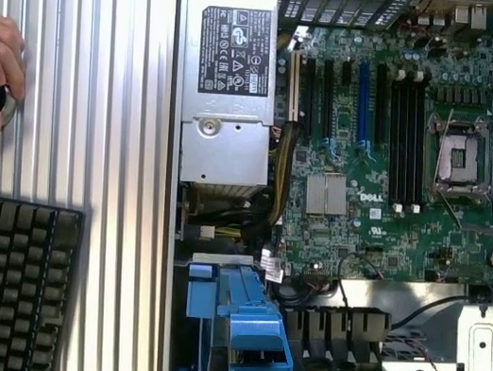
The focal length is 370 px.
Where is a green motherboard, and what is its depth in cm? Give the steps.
Location: (454, 238)
Opposite edges: (401, 280), (407, 29)
Span in pixels = sqrt((407 - 401)^2 + (280 - 29)^2) = 251 px
Actual span: about 28.5 cm
Distance from the camera = focal length * actual span / span in pixels = 370 * 28.5 / 251 = 42.0 cm
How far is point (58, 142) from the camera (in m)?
0.423
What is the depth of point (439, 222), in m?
0.416
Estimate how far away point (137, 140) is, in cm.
42.9
